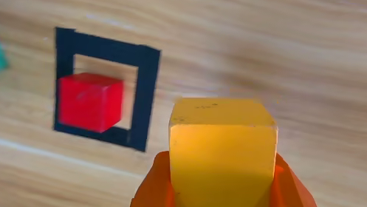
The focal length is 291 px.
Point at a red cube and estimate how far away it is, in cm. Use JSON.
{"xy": [90, 101], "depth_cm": 24.2}
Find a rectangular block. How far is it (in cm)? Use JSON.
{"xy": [222, 157], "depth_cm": 11.7}
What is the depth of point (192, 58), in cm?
25.9
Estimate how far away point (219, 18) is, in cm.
24.4
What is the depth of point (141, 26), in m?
0.26
